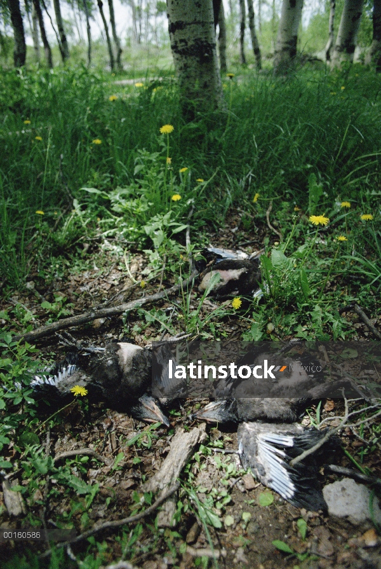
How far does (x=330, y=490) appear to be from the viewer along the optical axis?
114cm

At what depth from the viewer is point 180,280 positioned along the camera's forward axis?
1995 mm

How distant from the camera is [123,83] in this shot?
6.48 m

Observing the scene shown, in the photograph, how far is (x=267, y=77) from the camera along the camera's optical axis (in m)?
4.01

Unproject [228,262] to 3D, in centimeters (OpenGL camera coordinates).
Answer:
(26, 15, -204)

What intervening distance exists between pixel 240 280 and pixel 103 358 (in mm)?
938

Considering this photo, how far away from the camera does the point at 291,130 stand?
294 cm

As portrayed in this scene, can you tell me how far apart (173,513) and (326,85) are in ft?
14.2

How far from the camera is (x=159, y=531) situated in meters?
1.06

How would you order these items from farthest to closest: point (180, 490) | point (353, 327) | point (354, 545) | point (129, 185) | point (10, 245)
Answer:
point (129, 185), point (10, 245), point (353, 327), point (180, 490), point (354, 545)

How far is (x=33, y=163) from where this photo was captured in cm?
279

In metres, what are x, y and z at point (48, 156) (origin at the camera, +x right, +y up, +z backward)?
(-1.29, 1.17, -2.76)

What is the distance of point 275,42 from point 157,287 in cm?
629

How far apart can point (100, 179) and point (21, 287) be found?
1.19 m

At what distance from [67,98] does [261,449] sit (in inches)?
164

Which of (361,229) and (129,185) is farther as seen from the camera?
(129,185)

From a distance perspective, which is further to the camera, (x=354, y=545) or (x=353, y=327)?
(x=353, y=327)

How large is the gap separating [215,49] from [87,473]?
3553 mm

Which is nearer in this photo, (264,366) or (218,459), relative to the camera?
(218,459)

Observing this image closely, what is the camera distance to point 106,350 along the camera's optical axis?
1.63 metres

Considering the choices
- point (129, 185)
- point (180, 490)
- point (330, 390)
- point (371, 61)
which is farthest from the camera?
point (371, 61)

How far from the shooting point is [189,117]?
314cm

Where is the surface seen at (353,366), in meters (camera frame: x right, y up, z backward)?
(0.83, -0.42, -1.54)
